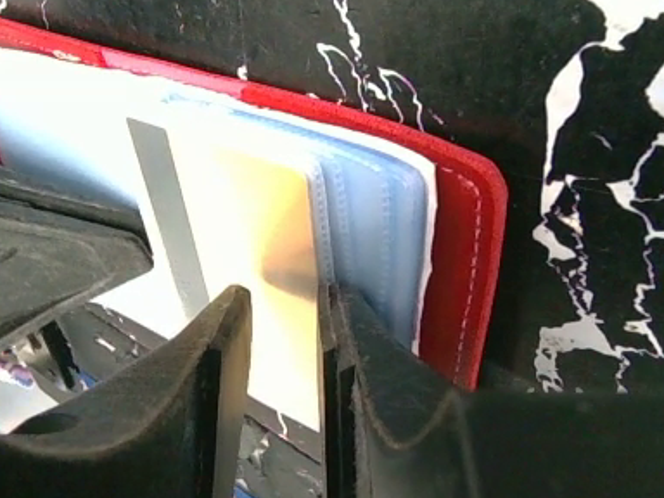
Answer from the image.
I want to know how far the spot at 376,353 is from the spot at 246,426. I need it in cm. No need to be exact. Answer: 16
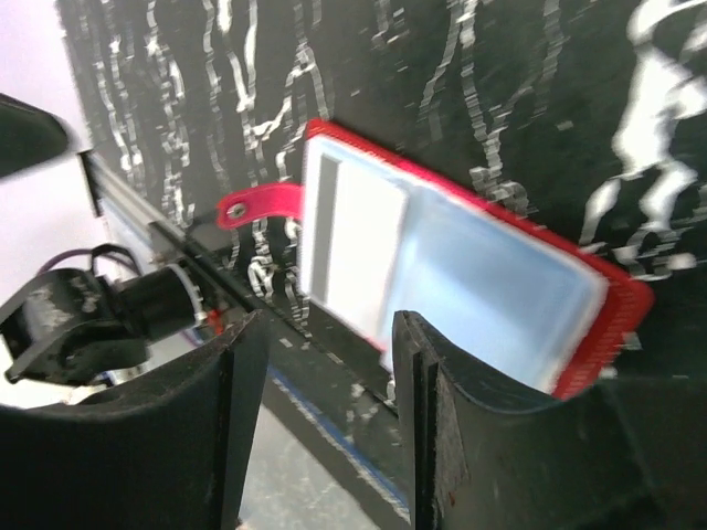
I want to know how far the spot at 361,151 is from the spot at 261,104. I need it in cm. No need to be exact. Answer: 9
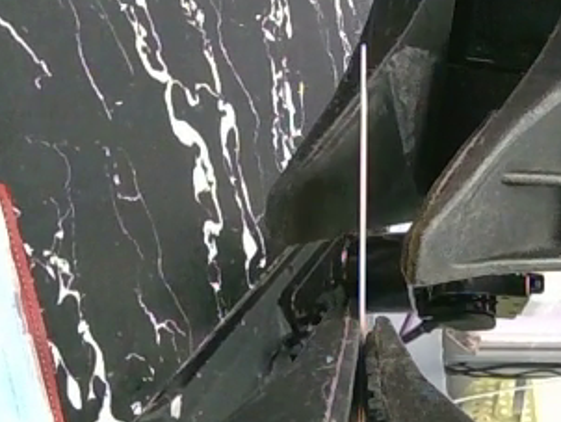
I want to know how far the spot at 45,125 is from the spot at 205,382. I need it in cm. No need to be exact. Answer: 16
